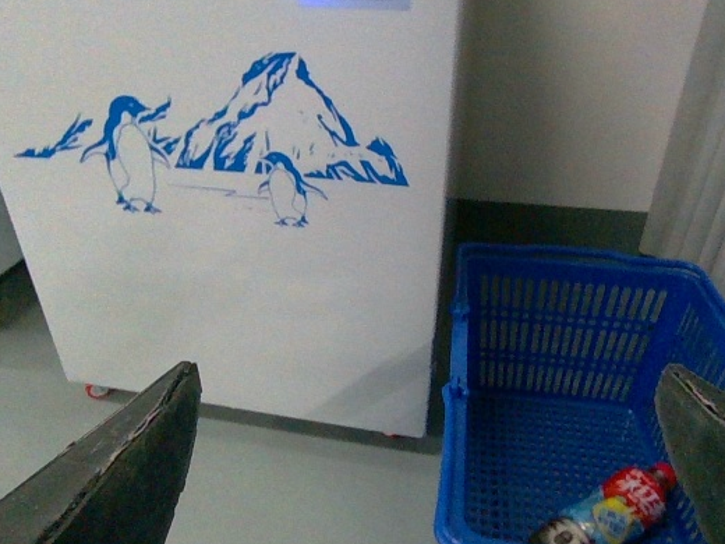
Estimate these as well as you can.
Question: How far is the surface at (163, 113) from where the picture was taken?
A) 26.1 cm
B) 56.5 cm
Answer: B

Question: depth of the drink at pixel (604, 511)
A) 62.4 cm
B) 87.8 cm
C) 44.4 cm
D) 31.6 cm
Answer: A

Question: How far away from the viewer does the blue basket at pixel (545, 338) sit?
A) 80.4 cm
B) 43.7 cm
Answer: A

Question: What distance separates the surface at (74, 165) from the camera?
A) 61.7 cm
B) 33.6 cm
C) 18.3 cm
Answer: A

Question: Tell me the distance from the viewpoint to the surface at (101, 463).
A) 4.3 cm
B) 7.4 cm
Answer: B

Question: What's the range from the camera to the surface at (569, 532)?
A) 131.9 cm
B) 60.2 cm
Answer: B

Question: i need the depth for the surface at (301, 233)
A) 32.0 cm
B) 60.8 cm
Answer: B

